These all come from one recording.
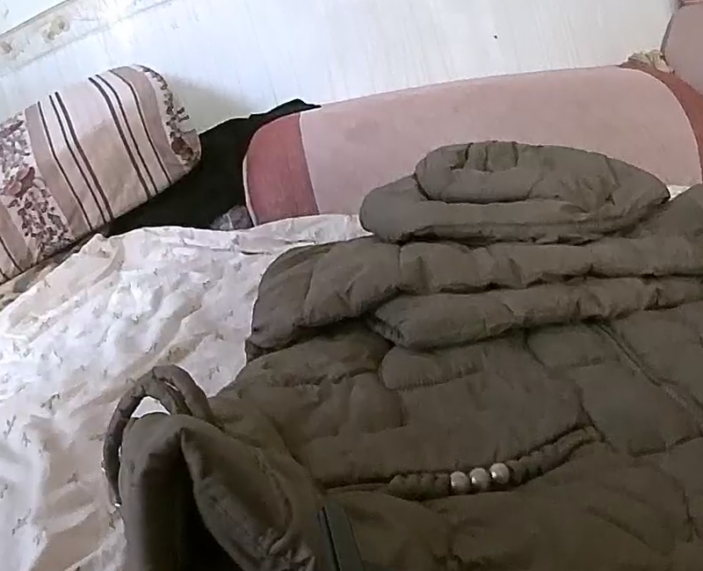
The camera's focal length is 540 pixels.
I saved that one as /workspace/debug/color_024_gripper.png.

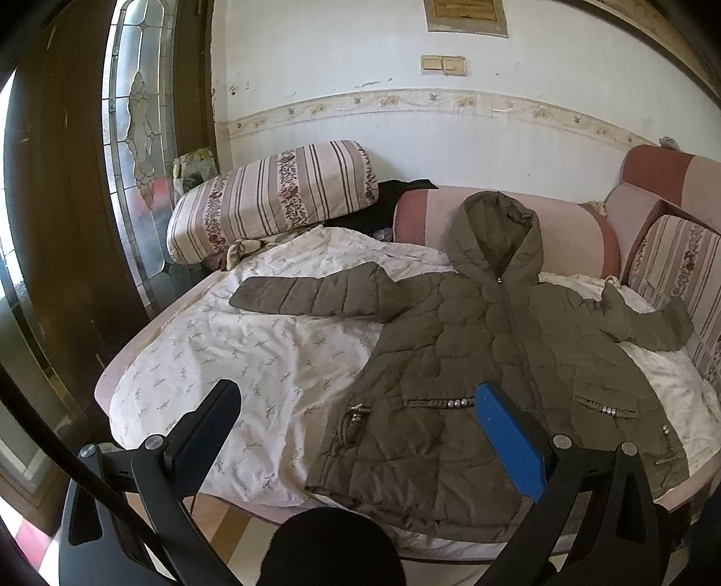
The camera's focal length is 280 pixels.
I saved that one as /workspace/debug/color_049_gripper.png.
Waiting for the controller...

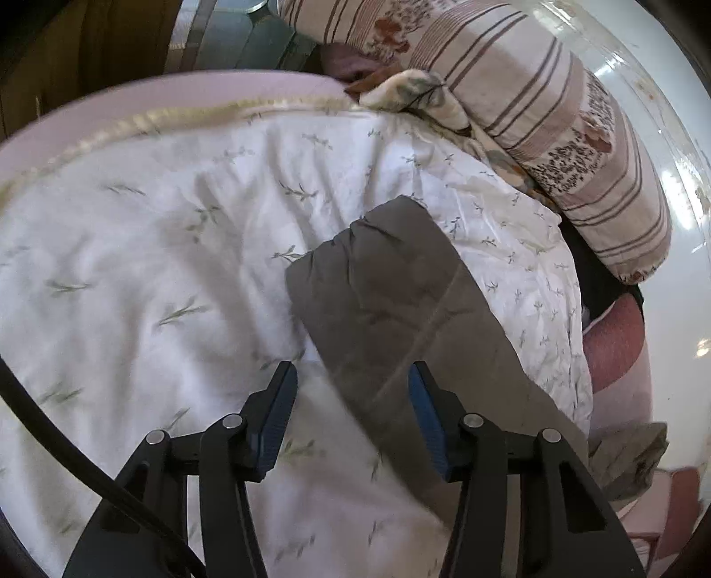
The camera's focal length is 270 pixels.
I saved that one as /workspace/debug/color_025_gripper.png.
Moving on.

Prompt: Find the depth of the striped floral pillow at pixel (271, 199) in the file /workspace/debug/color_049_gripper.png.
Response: 798 mm

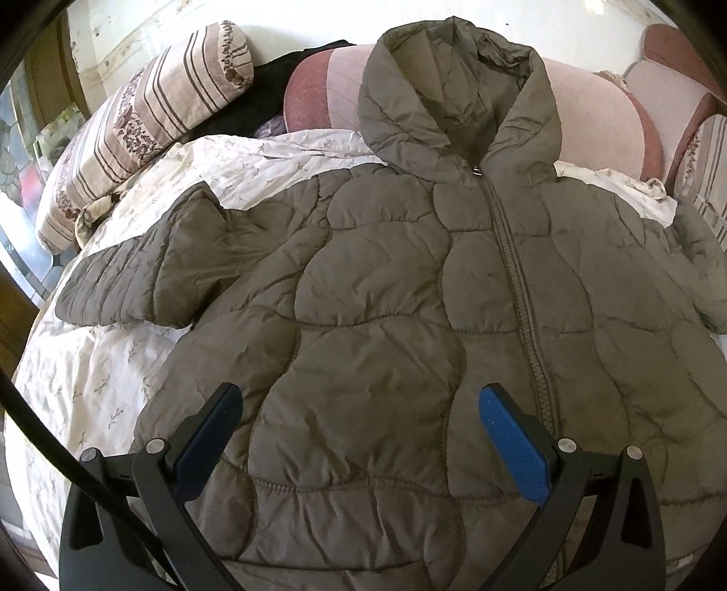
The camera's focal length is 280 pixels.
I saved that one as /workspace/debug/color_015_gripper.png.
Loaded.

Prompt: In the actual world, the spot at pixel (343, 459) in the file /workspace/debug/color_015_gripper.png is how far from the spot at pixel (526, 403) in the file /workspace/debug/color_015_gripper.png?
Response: 99 mm

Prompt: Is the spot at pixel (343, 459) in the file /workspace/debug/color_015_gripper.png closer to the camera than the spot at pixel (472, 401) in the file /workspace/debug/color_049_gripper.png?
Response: Yes

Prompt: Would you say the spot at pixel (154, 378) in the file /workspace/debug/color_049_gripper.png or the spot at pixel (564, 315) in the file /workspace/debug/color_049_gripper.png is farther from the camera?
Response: The spot at pixel (564, 315) in the file /workspace/debug/color_049_gripper.png

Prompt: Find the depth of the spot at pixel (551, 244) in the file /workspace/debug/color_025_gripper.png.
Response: 335 mm

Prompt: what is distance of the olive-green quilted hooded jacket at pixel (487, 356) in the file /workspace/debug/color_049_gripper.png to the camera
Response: 408 mm

